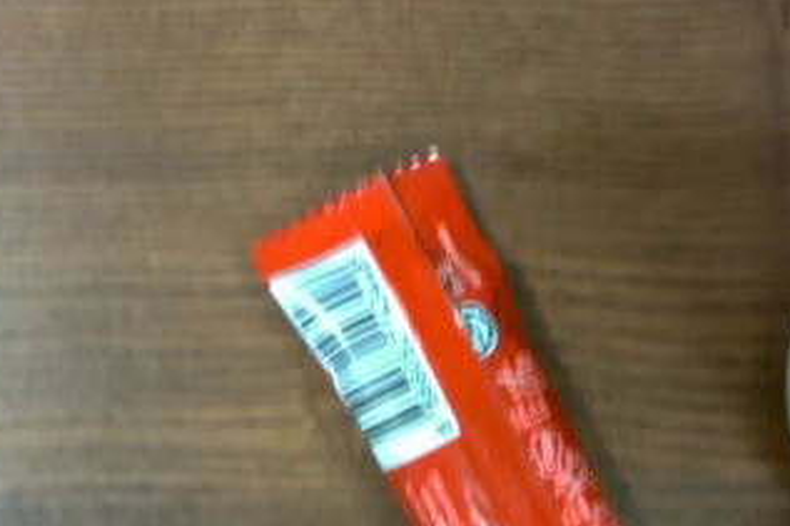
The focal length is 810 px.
The overall length of the barcode at pixel column 335, row 295 works out to 32 mm.
